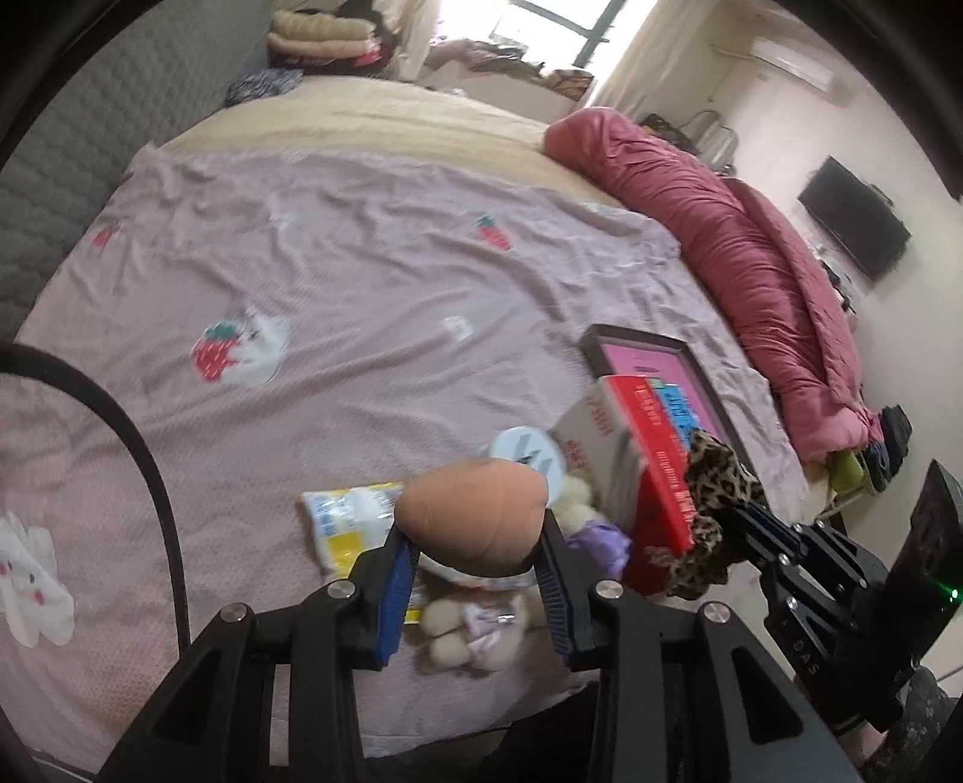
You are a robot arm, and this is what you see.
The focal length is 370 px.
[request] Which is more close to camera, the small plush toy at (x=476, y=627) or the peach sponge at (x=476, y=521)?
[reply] The peach sponge
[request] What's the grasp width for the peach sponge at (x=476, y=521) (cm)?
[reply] About 4.2 cm
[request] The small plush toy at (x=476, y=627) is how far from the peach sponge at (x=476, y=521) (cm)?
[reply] About 14.1 cm
